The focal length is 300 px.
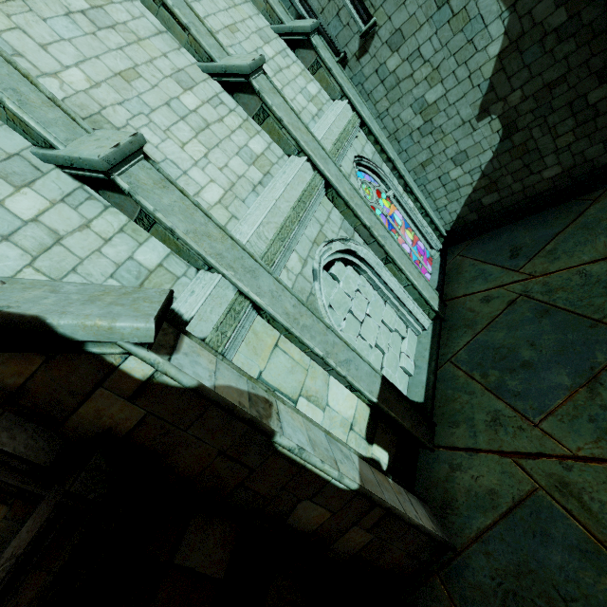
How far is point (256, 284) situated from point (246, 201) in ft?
5.52

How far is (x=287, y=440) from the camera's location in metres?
3.32

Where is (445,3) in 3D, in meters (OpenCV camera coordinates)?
(3.00, -6.34, 6.41)

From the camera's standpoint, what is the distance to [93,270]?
3.39m

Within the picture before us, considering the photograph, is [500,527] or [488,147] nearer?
[500,527]

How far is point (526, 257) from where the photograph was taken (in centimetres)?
757

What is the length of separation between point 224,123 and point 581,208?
8.45 meters

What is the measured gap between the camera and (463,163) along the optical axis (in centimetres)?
834

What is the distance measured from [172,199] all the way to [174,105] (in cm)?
216

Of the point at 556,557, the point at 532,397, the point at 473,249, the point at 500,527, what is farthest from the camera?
the point at 473,249

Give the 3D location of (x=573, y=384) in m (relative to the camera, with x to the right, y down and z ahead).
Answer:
(4.63, 1.39, 5.21)

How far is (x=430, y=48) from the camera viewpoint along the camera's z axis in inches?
275

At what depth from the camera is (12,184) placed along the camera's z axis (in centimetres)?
318

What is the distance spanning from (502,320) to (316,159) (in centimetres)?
544

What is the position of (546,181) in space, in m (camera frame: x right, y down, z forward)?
(6.32, -3.17, 7.89)

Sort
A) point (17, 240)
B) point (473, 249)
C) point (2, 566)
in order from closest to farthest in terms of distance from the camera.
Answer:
point (2, 566)
point (17, 240)
point (473, 249)

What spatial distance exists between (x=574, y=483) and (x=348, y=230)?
5699mm

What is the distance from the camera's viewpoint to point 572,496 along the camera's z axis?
4.36 metres

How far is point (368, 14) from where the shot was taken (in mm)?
6969

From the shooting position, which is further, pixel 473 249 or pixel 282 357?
pixel 473 249

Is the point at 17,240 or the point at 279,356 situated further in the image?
the point at 279,356

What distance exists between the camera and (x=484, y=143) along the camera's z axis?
309 inches

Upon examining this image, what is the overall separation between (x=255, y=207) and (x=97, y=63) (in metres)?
2.81
